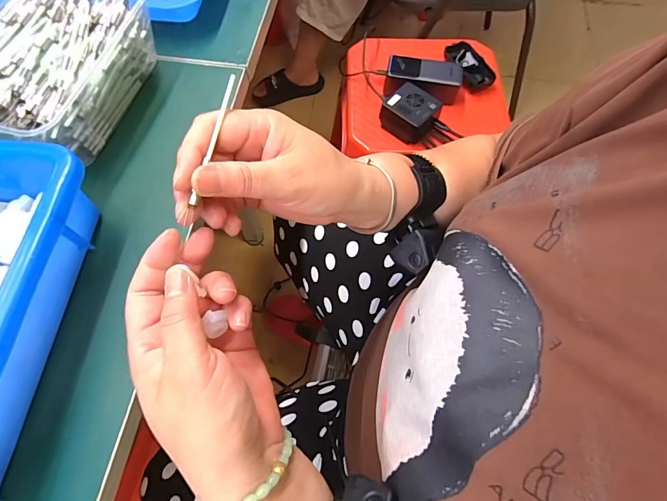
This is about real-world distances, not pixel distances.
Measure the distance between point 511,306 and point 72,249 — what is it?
277mm

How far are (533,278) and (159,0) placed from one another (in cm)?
38.8

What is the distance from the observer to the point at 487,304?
0.216 metres

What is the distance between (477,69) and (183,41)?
546 mm

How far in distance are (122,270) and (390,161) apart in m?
0.219

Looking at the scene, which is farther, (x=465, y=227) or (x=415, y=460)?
(x=465, y=227)

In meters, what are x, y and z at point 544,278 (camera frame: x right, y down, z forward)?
(0.111, 0.015, 0.202)

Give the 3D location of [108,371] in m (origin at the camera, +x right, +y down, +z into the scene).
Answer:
(-0.144, 0.077, 0.233)

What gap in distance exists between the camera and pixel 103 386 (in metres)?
0.230

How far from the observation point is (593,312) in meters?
0.185

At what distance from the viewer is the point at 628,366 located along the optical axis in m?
0.168

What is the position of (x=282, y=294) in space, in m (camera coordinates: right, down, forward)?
(-0.135, 0.115, 0.971)

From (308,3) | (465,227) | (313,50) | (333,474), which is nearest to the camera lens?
(465,227)

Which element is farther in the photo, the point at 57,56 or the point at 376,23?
the point at 376,23

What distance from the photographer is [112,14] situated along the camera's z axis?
288 millimetres

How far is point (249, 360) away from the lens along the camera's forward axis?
23.2cm

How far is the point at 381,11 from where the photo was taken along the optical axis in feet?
4.713

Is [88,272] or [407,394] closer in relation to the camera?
[407,394]

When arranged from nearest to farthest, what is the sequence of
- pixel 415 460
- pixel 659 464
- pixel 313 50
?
pixel 659 464 → pixel 415 460 → pixel 313 50

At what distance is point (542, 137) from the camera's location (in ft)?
0.893

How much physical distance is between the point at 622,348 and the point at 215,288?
7.89 inches

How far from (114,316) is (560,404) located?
10.24 inches

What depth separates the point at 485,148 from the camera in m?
0.358
